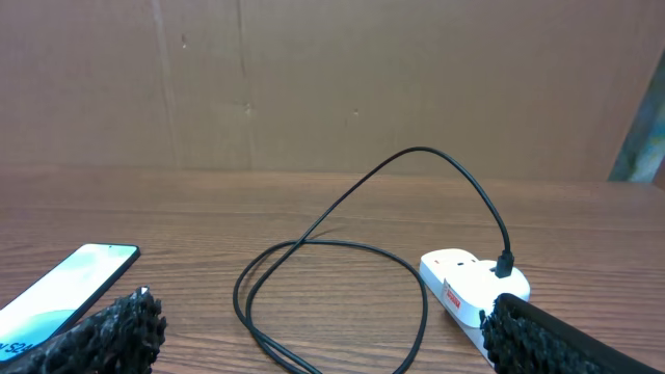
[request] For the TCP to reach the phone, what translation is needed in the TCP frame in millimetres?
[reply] left: 274 mm, then down: 170 mm, then forward: 162 mm
